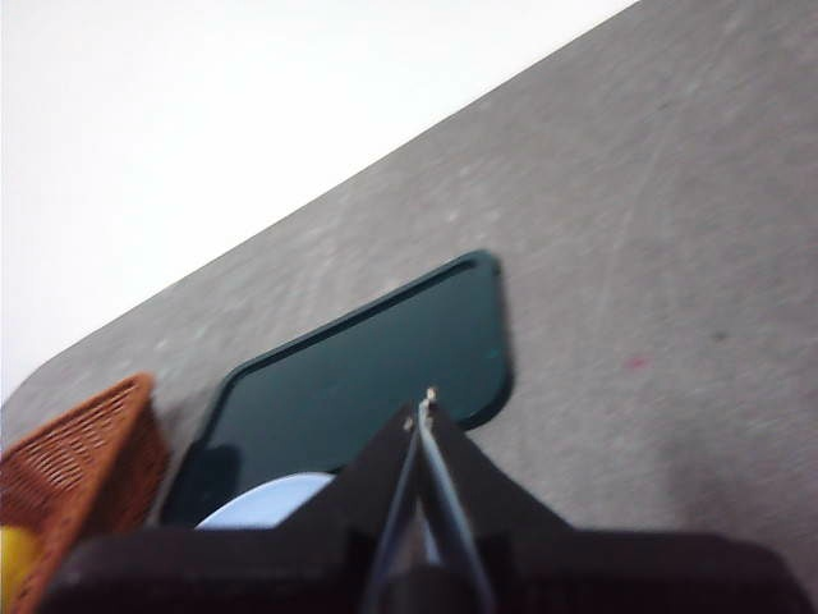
My fingers need to get to the yellow lemon. Left or right, up or down, forward or back, by how much each?
(A) left: 0.276 m / up: 0.223 m / forward: 0.205 m (B) right: 0.276 m / up: 0.223 m / forward: 0.205 m (C) right: 0.276 m / down: 0.223 m / forward: 0.205 m (D) left: 0.276 m / down: 0.223 m / forward: 0.205 m

(D) left: 0.276 m / down: 0.223 m / forward: 0.205 m

